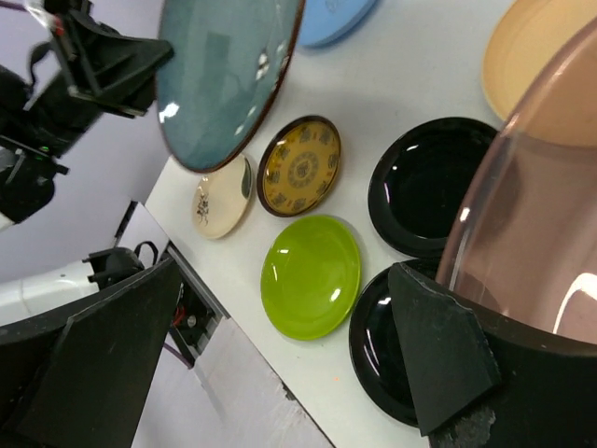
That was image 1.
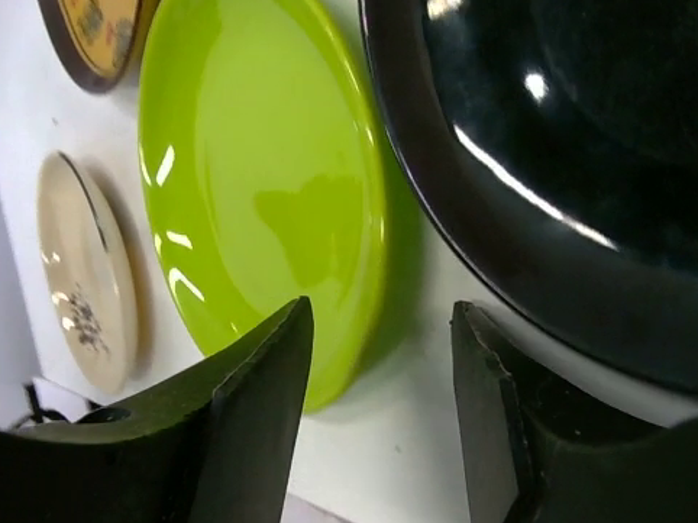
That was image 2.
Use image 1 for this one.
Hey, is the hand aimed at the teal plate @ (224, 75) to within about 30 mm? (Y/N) N
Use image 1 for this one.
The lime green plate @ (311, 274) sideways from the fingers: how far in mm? right 20
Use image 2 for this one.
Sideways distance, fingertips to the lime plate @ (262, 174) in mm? left 45
